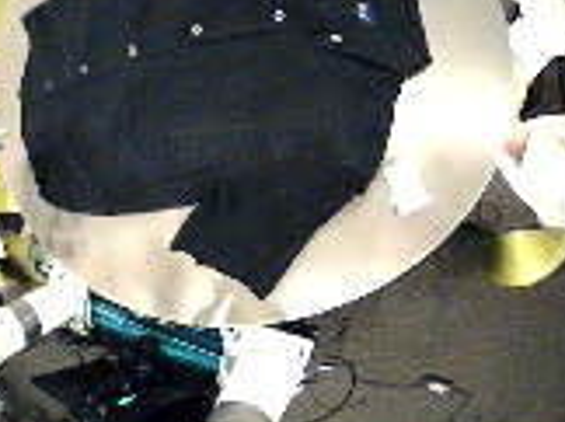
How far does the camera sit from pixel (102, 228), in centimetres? approx. 34.2 centimetres
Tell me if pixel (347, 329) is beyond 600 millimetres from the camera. yes
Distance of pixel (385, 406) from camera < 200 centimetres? yes
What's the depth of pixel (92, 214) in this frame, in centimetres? approx. 33.5 centimetres
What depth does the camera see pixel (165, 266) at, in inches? approx. 13.2 inches
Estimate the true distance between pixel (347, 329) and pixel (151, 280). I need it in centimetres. approx. 98.9 centimetres
